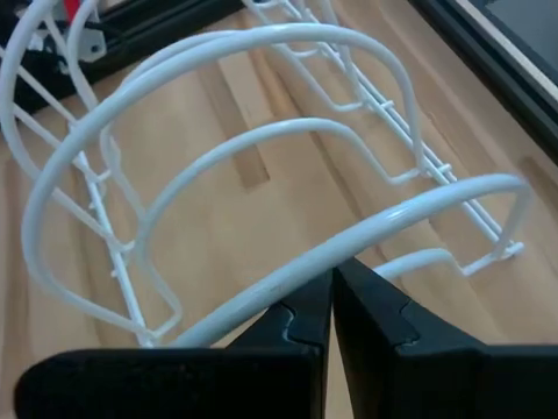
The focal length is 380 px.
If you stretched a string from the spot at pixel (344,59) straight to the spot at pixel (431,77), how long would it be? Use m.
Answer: 0.074
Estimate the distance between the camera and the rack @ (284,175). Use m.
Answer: 0.295
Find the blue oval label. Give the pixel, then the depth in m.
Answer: no blue oval label in this image
